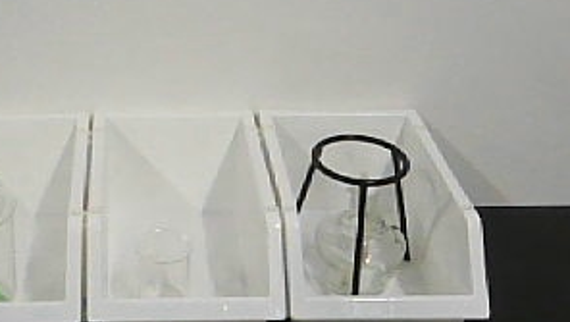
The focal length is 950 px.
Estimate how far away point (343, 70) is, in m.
0.897
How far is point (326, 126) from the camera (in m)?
0.908
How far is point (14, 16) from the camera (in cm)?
87.1
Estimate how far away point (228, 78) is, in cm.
90.2
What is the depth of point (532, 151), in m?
0.949
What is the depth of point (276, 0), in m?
0.870
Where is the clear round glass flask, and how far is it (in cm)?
(330, 265), 84.0 cm
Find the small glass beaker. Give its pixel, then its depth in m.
(166, 249), 0.882 m
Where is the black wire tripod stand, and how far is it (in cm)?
(391, 180), 93.5 cm
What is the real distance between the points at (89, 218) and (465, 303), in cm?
30.2
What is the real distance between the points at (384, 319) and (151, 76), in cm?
31.0
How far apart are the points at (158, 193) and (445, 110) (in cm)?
29.2
